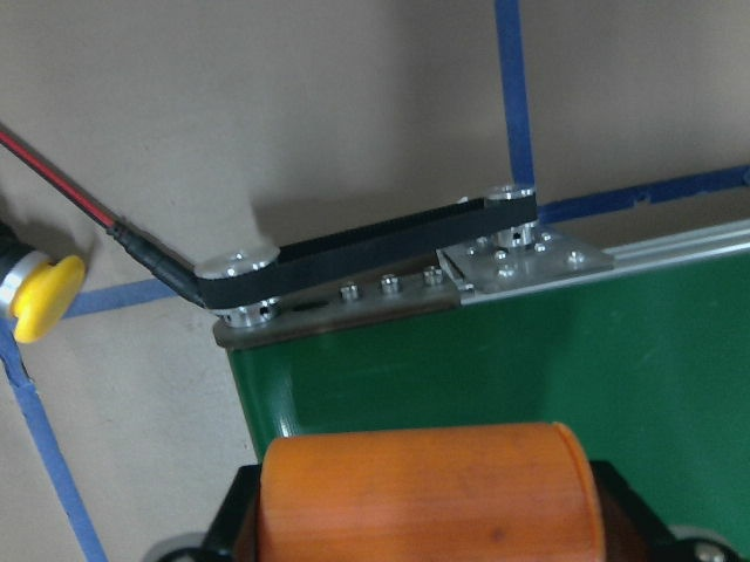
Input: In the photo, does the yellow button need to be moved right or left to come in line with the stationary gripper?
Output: right
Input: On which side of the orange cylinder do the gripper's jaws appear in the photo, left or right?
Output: left
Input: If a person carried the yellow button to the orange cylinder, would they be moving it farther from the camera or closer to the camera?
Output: closer
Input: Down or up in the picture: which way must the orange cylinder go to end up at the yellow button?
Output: up
